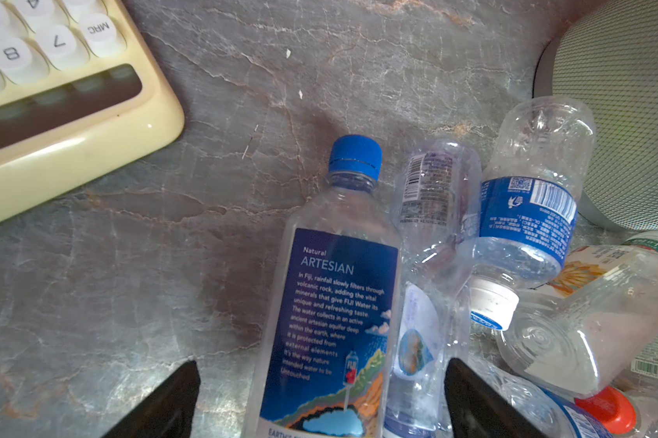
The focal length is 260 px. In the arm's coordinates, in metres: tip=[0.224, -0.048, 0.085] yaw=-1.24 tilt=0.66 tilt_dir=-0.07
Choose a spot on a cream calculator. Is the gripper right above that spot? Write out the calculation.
Cream calculator: pixel (29, 93)
Where the gripper would land: (309, 362)
Error right in the image: about -0.127 m
Error up in the image: about 0.113 m
Image right, in the arm's axes = (cos(yaw), sin(yaw)) = (cos(-1.24), sin(-1.24)) = (0.325, -0.946)
Image up, in the arm's axes = (-sin(yaw), cos(yaw)) = (0.946, 0.325)
Move = error right * image right + error up * image up = -0.127 * (0.325, -0.946) + 0.113 * (0.946, 0.325) = (0.066, 0.157) m
Target = tip + move = (0.224, -0.048) + (0.066, 0.157) = (0.290, 0.109) m
Distance to move = sqrt(0.066^2 + 0.157^2) = 0.170 m
Lined up (within 0.02 m)? 0.170 >= 0.02, so no
